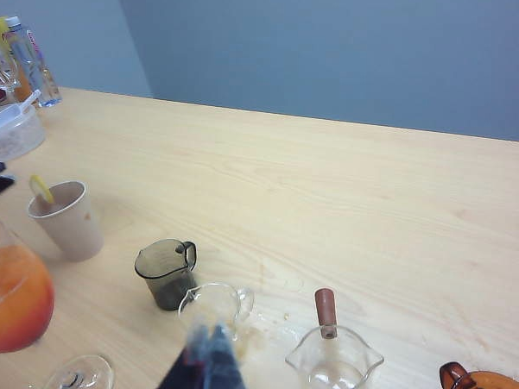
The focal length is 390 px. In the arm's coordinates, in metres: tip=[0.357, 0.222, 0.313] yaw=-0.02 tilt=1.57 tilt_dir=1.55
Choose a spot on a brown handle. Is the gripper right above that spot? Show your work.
Brown handle: pixel (452, 372)
Spot straight below the gripper: below the image
Error right in the image ≈ 0.125 m
Error up in the image ≈ 0.118 m
Image right, in the arm's axes = (cos(yaw), sin(yaw)) = (cos(-0.02), sin(-0.02)) = (1.000, -0.020)
Image up, in the arm's axes = (-sin(yaw), cos(yaw)) = (0.020, 1.000)
Move = error right * image right + error up * image up = 0.125 * (1.000, -0.020) + 0.118 * (0.020, 1.000) = (0.127, 0.115) m
Goal = tip + move = (0.357, 0.222) + (0.127, 0.115) = (0.484, 0.337) m
Length of the move = sqrt(0.127^2 + 0.115^2) = 0.171 m
Lined up (within 0.02 m)? 0.171 >= 0.02, so no
